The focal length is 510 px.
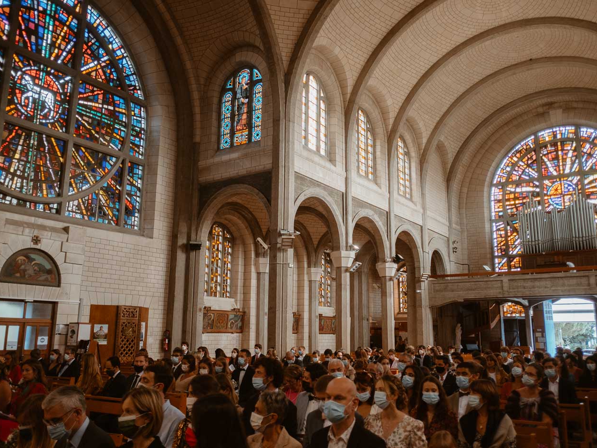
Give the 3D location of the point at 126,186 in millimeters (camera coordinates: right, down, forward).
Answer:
(-4765, -1054, 14441)

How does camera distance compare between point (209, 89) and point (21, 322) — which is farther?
point (209, 89)

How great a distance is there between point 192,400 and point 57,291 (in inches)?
318

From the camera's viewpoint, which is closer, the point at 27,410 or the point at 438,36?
the point at 27,410

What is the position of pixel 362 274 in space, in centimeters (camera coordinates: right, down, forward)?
(283, 223, 2250)

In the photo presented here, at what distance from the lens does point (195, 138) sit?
1571cm

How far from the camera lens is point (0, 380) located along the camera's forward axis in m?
5.70

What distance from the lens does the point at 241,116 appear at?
15363 mm

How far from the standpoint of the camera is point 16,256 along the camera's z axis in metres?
11.7

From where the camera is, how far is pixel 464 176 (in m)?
25.0

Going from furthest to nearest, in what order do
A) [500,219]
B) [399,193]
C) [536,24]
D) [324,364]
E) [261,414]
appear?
[500,219]
[399,193]
[536,24]
[324,364]
[261,414]

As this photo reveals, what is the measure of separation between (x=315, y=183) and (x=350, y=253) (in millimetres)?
2421

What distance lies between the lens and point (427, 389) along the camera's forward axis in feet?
14.2

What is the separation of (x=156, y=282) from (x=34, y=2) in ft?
25.3

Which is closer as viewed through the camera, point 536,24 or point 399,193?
point 536,24

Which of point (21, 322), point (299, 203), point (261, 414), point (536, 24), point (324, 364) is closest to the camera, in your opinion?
point (261, 414)

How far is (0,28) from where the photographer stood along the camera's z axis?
39.9 ft

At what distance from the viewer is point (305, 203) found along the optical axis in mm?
16625

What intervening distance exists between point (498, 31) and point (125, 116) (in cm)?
1248

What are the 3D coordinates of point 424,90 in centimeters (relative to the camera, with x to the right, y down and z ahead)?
(494, -519, 1994)

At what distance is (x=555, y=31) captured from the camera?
1776 centimetres

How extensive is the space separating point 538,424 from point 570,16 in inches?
634

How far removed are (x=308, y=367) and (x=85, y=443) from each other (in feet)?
9.84
